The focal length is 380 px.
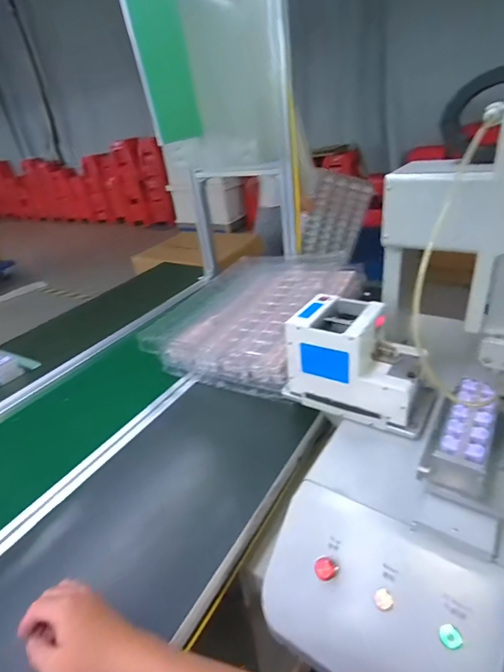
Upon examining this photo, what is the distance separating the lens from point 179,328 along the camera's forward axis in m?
0.930

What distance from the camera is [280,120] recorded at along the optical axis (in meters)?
1.045

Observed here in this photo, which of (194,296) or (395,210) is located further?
(194,296)

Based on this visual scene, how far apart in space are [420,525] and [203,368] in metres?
0.530

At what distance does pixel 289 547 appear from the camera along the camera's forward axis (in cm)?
50.9

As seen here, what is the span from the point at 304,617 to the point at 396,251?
55.2 centimetres

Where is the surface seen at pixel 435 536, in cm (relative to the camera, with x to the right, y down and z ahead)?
(21.6, 23.6, 45.2)

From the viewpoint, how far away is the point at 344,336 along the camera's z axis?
0.573 metres

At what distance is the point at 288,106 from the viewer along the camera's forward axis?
104.2 centimetres

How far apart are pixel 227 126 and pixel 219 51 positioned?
0.167 meters

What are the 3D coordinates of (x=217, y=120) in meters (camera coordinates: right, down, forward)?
(-0.095, -0.590, 1.052)

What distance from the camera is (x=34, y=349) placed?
130.4cm

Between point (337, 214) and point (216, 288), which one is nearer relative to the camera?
point (216, 288)

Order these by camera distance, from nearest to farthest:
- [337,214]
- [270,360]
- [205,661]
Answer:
[205,661] < [270,360] < [337,214]

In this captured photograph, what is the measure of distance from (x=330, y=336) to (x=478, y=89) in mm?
386

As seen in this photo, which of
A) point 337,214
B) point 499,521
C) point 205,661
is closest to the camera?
point 205,661

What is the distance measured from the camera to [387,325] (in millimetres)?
722

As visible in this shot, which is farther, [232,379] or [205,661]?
[232,379]

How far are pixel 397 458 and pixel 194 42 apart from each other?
106.0cm

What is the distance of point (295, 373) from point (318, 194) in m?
1.851

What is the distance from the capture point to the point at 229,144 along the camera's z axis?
1074mm

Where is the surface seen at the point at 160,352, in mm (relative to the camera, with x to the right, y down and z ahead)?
(-211, 37, 880)

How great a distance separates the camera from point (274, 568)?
507 millimetres
